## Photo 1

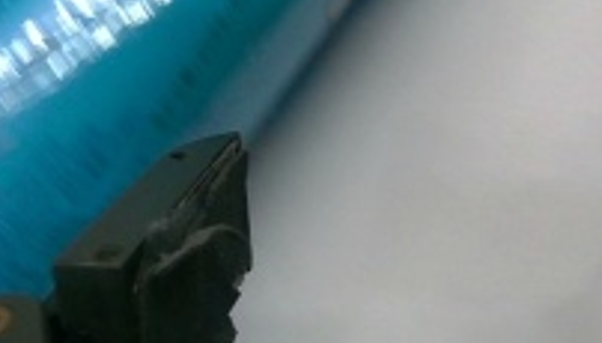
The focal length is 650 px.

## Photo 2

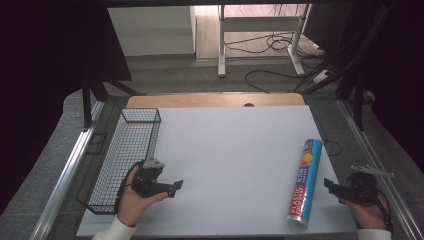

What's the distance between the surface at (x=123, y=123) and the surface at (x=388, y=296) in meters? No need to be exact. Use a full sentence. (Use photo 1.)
From the surface at (x=123, y=123) to the surface at (x=388, y=296) it is 0.07 metres.

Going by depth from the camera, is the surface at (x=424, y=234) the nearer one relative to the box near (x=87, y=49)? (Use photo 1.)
nope

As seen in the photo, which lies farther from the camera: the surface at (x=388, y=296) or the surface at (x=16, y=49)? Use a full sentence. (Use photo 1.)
Between the surface at (x=388, y=296) and the surface at (x=16, y=49), the object deeper in the scene is the surface at (x=388, y=296).

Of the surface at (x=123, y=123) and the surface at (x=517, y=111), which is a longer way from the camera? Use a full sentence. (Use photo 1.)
Comparing the surface at (x=517, y=111) and the surface at (x=123, y=123), the more distant object is the surface at (x=517, y=111).

